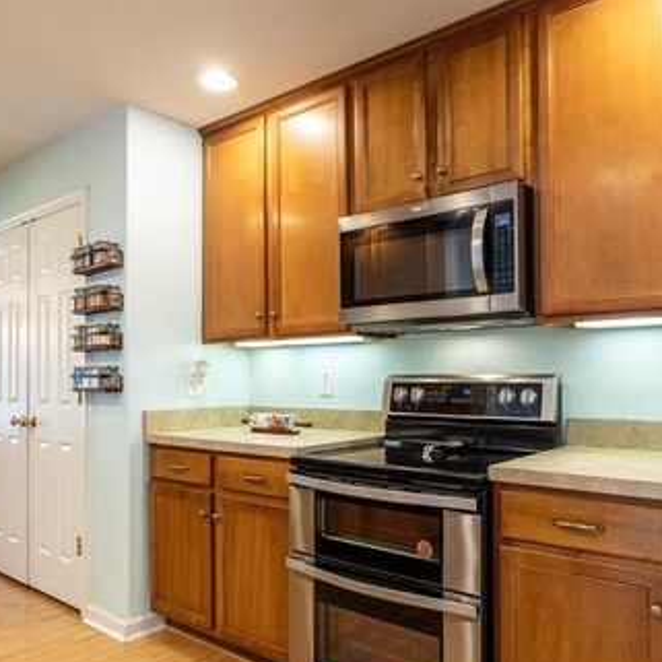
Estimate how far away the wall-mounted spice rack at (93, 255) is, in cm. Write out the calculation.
Endpoints: (70, 263), (122, 251)
Actual size ~ 24.5 cm
Size in the image = sqrt((122 - 70)**2 + (263 - 251)**2) = 53 px
Focal length ~ 610 px
Distance = focal length * actual size / size in the image = 610 * 24.5 / 53 = 282.0 cm
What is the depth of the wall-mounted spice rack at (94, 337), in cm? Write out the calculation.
Endpoints: (72, 339), (122, 334)
Actual size ~ 22.7 cm
Size in the image = sqrt((122 - 72)**2 + (339 - 334)**2) = 50 px
Distance = focal length * actual size / size in the image = 610 * 22.7 / 50 = 276.9 cm
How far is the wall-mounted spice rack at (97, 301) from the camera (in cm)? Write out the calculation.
Endpoints: (72, 301), (123, 296)
Actual size ~ 23.2 cm
Size in the image = sqrt((123 - 72)**2 + (301 - 296)**2) = 51 px
Distance = focal length * actual size / size in the image = 610 * 23.2 / 51 = 277.5 cm
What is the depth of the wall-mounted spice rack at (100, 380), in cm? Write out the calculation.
Endpoints: (71, 378), (122, 378)
Actual size ~ 23.7 cm
Size in the image = 122 - 71 = 51 px
Distance = focal length * actual size / size in the image = 610 * 23.7 / 51 = 283.5 cm
